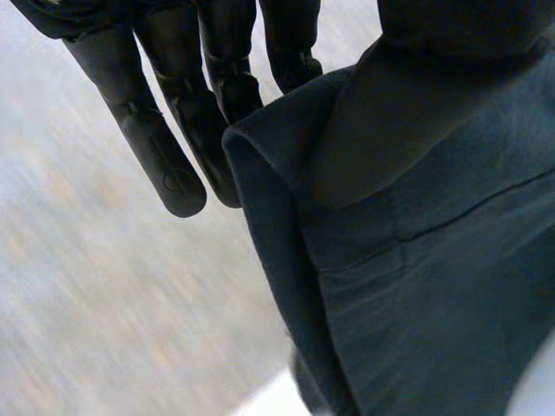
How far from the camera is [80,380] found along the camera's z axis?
513 millimetres

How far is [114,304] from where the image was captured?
52.9cm

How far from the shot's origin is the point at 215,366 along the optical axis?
559 mm

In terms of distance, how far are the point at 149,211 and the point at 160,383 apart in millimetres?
271

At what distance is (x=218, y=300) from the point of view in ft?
1.853

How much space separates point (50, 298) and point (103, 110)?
1.002 feet

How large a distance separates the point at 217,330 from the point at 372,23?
2.077 feet

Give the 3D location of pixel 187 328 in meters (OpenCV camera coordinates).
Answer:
(-0.144, 0.194, 0.551)

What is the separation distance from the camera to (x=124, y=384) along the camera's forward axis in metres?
0.522

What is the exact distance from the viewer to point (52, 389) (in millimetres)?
506

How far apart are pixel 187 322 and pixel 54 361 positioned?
19.9 centimetres

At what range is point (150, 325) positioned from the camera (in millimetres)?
538

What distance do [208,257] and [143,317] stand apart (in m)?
0.136

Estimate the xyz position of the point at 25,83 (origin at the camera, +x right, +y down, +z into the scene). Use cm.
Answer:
(-39.7, -19.6, 54.1)

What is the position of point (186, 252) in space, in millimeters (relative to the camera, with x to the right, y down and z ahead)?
(-148, 72, 556)

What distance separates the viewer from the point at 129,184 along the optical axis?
1.819ft

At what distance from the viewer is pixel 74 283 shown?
0.522 metres

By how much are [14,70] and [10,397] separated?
1.618 ft
